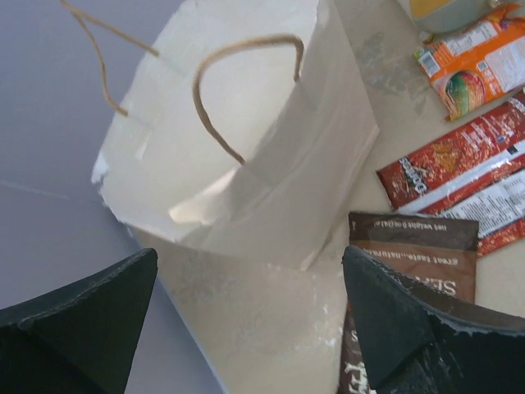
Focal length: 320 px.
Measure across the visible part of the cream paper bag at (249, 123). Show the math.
Physical span ~ 45.6 cm
Opposite edges: (107, 98), (371, 145)
Span in the image = sqrt((371 - 107)**2 + (145 - 98)**2) = 268 px
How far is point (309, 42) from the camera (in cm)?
24.3
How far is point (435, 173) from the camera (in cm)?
46.4
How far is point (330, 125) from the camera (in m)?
0.333
